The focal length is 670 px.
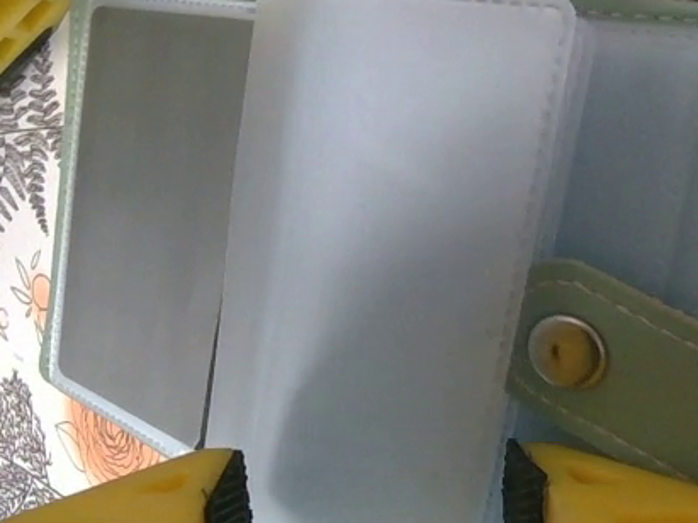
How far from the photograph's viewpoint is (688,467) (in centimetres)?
7.9

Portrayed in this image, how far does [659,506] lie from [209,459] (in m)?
0.053

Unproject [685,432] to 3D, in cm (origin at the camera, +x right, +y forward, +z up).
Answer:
(4.0, 7.8, -2.0)

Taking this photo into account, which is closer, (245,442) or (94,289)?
(245,442)

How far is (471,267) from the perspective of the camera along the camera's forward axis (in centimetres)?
8.6

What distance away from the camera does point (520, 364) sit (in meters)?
0.086

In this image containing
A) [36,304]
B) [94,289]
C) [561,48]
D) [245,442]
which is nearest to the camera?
[561,48]

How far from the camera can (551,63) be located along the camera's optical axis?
7.8cm

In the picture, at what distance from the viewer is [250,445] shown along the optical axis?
0.370 ft

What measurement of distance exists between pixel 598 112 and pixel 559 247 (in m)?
0.019

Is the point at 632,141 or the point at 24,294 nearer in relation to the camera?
the point at 632,141

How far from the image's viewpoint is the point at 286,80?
99 millimetres

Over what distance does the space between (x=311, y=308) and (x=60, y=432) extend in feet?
0.400

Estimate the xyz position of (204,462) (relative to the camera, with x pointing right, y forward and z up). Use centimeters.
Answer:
(-1.8, 8.5, -2.5)

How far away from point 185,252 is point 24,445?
0.109 meters

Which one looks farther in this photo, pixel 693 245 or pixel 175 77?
pixel 175 77

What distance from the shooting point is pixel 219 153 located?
12.6cm

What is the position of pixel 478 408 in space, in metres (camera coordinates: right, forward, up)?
(0.017, 0.089, -0.020)

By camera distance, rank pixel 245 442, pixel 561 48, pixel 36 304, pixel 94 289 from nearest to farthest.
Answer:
1. pixel 561 48
2. pixel 245 442
3. pixel 94 289
4. pixel 36 304

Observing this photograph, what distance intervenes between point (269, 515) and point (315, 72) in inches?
2.82

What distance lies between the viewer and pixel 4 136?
0.190 meters

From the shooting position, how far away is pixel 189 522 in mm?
71

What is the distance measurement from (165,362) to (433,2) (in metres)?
0.093
